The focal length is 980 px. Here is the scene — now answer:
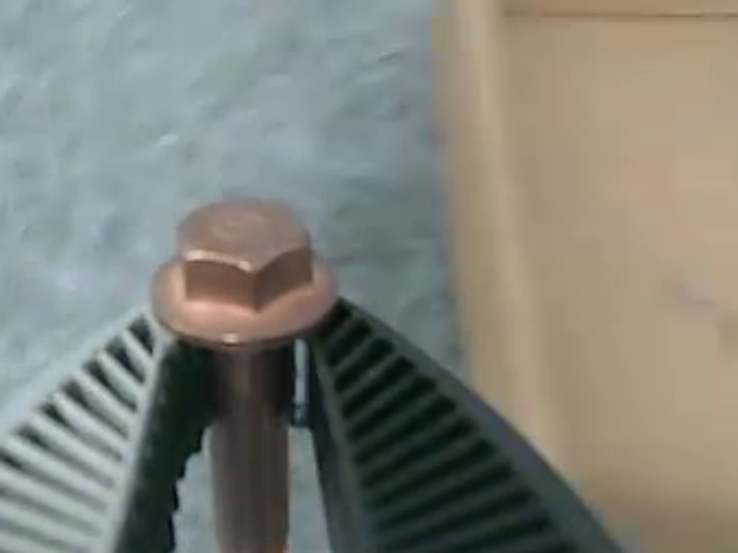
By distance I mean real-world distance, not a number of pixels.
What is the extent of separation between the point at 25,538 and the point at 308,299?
0.040 m

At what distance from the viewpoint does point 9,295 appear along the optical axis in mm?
227

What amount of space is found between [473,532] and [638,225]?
0.176 metres

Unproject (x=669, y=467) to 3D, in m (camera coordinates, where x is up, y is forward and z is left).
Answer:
(-0.043, 0.232, -0.068)

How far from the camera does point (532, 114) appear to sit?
0.848ft

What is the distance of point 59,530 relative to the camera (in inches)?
3.45

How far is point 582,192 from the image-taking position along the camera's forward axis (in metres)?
0.253

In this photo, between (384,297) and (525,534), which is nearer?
(525,534)

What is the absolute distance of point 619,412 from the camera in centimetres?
23.4

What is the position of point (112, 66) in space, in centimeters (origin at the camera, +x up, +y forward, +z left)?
(5.5, 25.2, 6.7)

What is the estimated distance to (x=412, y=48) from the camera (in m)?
0.266

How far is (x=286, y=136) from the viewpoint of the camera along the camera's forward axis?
0.251 meters

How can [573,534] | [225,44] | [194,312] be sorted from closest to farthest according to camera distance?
[573,534] < [194,312] < [225,44]

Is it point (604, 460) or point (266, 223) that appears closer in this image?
point (266, 223)

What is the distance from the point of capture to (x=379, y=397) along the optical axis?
10.7 cm

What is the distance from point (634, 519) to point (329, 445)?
142 mm

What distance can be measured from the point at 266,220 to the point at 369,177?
0.461 ft

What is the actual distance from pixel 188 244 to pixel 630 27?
7.90 inches

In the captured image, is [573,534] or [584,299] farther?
[584,299]

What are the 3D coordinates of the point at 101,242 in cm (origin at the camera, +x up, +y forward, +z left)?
(0.8, 23.4, 6.5)

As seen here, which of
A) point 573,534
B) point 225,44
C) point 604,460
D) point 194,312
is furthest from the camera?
point 225,44

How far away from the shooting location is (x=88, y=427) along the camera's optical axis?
0.098m
